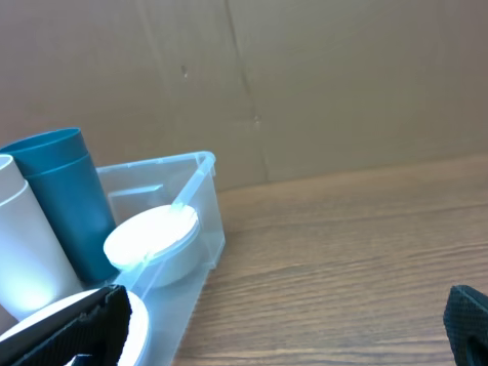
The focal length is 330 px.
Give the along-axis distance from the fingertip plane to the blue cup at (50, 154). Measure in cm. Answer in a sentence. To be level with the blue cup at (50, 154), the gripper must still advance 28.7 centimeters.
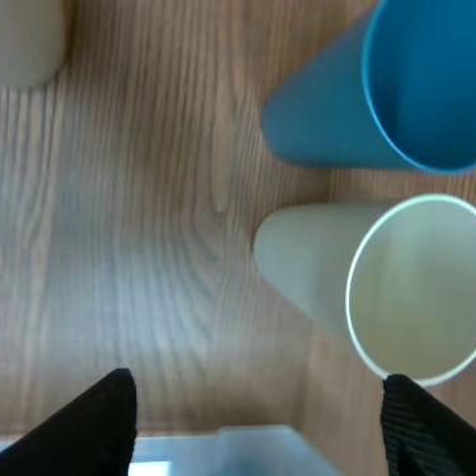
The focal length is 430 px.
Give the along-axis distance from the fingertip plane to the blue cup at (403, 99). Measure in cm. Answer in a sentence. To be level with the blue cup at (403, 99), the gripper must still advance 21.8 centimeters.
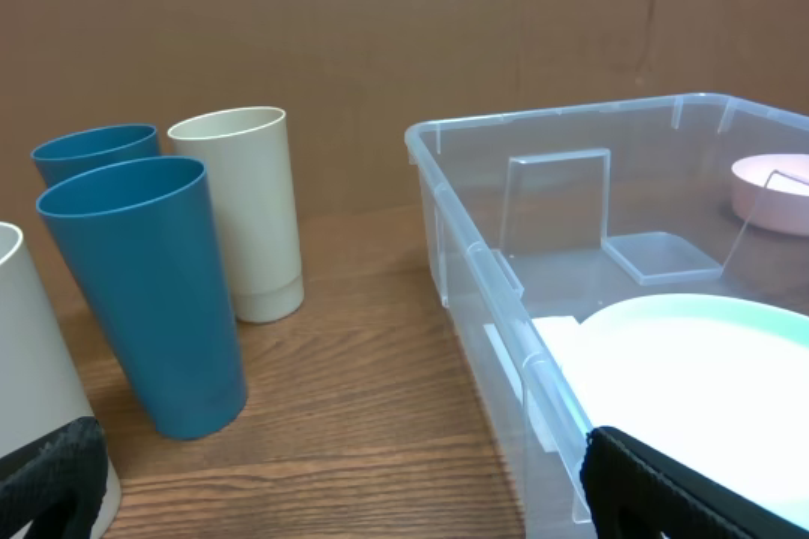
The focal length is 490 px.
Give the along-axis distance from the fingertip plane to the container at (582, 219). Measure in cm. Answer in a sentence. To be level with the container at (582, 219), the gripper must still advance 36.8 centimeters.
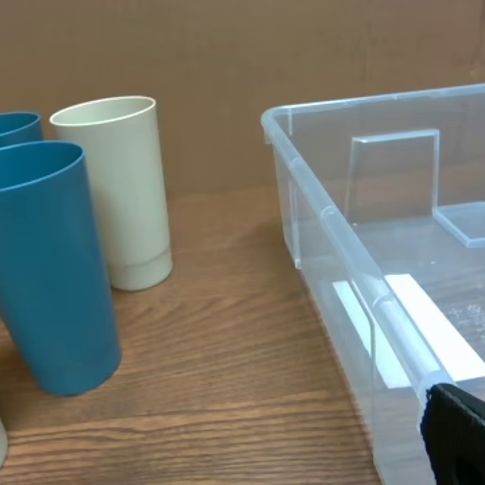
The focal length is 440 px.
Give the along-axis distance from the fingertip plane to the container at (473, 276). Measure in cm. Answer in a sentence. To be level with the container at (473, 276), the gripper must still advance 26.0 centimeters.
